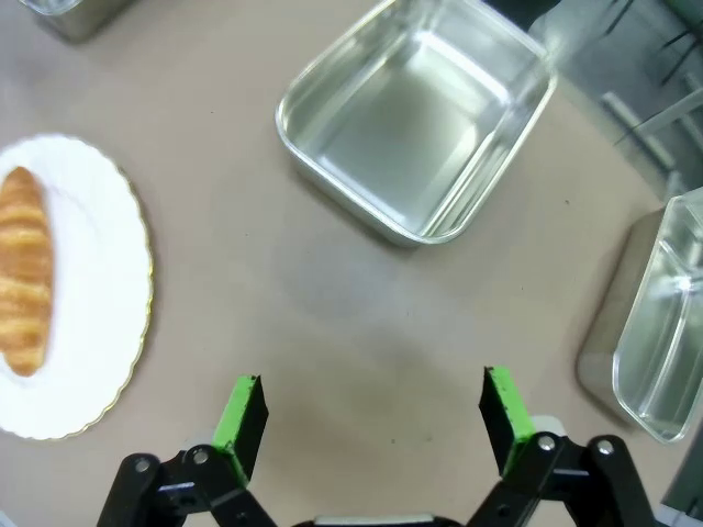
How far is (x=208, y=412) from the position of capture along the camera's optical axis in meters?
0.234

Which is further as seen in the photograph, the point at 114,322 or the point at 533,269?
the point at 533,269

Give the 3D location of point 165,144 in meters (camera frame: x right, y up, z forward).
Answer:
(-0.133, 0.090, 0.251)

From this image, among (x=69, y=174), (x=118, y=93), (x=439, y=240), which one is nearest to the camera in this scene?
(x=439, y=240)

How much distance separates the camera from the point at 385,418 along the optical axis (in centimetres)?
24.8

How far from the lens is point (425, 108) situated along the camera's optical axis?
0.910 feet

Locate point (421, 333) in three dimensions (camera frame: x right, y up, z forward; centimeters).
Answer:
(4.6, -4.1, 25.8)

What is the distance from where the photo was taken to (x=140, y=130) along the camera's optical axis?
0.818ft

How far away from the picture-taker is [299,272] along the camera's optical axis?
0.829 feet

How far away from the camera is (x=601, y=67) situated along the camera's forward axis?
1.433 metres

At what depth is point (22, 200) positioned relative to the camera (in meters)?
0.203

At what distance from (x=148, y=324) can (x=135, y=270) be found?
3.7 centimetres

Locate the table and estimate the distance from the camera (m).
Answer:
(330, 296), 0.253 m

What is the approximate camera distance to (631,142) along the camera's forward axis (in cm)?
143.9

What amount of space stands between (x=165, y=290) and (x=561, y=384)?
0.966ft

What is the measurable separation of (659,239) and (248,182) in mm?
304

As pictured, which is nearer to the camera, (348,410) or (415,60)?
(348,410)

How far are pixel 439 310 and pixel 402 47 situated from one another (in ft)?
0.674
